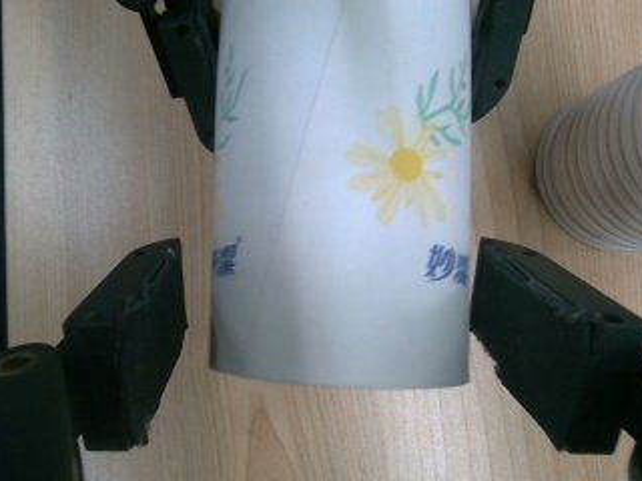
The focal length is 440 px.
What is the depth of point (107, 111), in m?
0.191
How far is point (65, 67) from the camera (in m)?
0.193
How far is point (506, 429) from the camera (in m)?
0.182
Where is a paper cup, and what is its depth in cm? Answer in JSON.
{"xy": [342, 225], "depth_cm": 7.4}
